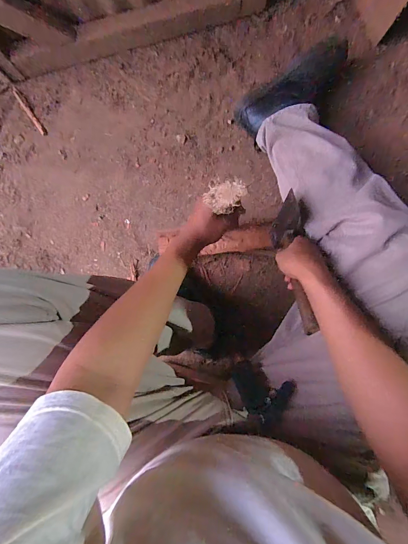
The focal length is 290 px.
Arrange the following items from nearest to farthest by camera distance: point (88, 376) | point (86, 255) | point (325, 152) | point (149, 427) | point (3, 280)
point (88, 376), point (3, 280), point (149, 427), point (325, 152), point (86, 255)

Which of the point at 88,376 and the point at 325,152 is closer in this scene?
the point at 88,376

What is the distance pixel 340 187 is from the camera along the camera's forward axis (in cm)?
54.2

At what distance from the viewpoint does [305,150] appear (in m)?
0.61

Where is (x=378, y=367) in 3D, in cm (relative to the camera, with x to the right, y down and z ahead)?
(21.4, 11.7, 36.0)

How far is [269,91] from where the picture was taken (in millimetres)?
764

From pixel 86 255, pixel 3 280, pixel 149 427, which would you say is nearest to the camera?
pixel 3 280

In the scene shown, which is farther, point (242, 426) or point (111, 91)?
point (111, 91)

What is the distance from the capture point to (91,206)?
783 mm

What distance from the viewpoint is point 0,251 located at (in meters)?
0.82

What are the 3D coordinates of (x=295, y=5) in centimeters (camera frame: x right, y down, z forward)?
(23.5, -68.9, 72.0)

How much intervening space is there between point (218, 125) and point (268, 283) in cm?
44.5

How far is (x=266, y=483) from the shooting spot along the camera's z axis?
0.26 meters

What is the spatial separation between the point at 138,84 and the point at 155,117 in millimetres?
122

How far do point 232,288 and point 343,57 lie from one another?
2.171ft

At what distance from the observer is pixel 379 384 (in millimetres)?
354

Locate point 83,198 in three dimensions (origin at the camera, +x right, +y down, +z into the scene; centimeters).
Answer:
(-33.5, -20.3, 78.7)

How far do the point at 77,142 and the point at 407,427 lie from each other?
3.050 ft

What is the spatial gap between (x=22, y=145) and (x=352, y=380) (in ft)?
3.23

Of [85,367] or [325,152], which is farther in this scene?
[325,152]

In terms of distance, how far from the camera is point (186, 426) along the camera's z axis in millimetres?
380

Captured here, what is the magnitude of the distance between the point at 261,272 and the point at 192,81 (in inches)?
22.29

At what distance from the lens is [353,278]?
0.46 meters
